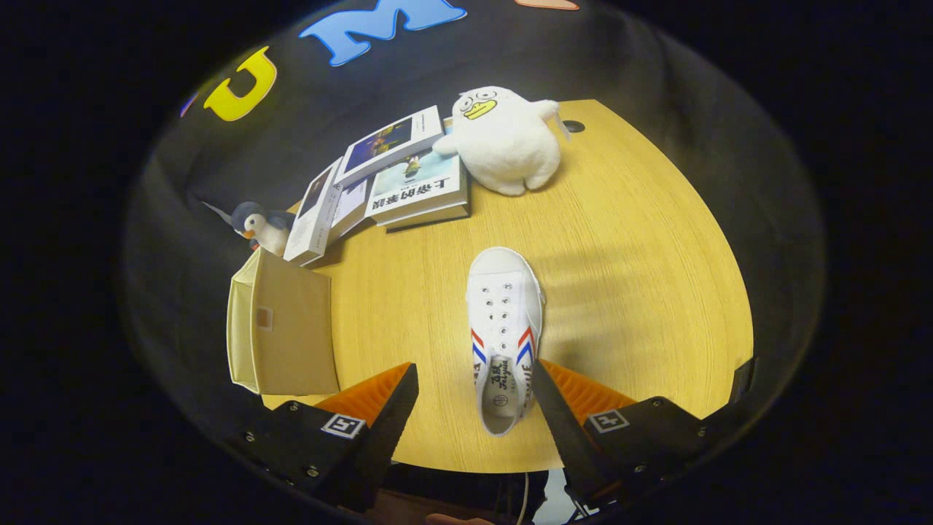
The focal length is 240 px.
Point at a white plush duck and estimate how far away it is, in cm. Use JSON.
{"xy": [504, 139], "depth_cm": 26.1}
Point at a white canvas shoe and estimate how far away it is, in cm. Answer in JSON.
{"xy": [504, 328], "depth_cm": 23.9}
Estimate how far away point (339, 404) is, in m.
0.084
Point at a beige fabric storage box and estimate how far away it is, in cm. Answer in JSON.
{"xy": [281, 328], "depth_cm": 27.3}
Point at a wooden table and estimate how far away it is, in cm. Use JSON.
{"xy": [642, 292], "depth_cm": 25.1}
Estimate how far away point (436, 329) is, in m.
0.321
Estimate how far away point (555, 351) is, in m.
0.265
